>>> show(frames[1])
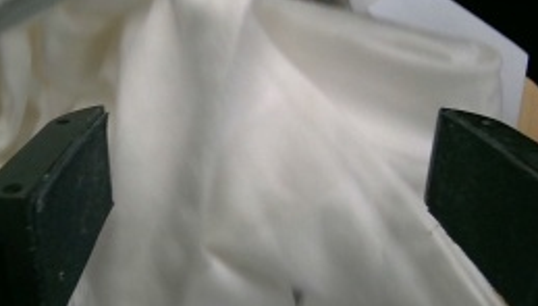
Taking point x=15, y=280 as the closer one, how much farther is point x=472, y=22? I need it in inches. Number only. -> 13.4
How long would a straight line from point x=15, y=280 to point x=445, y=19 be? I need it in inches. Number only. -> 15.6
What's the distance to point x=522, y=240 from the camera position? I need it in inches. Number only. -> 2.8
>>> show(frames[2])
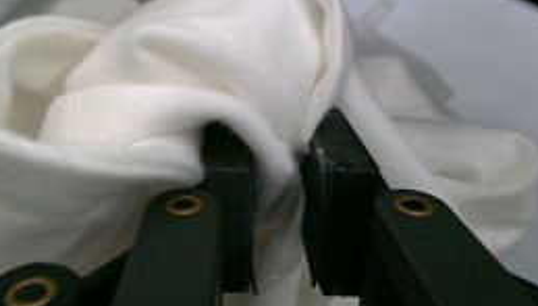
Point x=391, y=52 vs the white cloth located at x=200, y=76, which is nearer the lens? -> white cloth located at x=200, y=76
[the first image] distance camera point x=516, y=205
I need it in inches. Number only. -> 2.9
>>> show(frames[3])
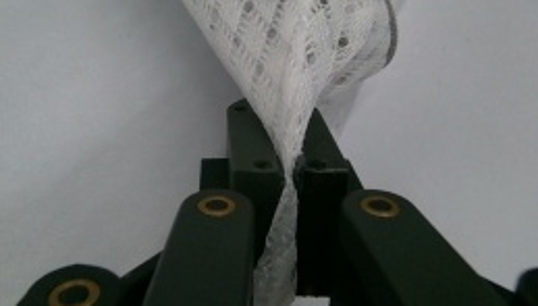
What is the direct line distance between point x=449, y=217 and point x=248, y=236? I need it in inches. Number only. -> 3.4
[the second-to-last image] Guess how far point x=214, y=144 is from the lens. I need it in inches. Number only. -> 3.3
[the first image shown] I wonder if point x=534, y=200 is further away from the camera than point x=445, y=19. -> No
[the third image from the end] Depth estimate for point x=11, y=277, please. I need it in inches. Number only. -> 2.6
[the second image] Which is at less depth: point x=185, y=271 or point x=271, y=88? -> point x=185, y=271
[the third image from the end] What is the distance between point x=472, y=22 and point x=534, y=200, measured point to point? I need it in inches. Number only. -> 15.1
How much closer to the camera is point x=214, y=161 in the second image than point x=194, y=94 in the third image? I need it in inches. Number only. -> 1.2
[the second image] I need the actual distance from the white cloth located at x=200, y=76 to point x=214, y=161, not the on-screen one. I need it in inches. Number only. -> 0.7
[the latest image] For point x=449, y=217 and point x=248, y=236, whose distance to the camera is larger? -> point x=449, y=217
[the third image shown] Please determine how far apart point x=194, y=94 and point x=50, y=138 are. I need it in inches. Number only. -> 1.4
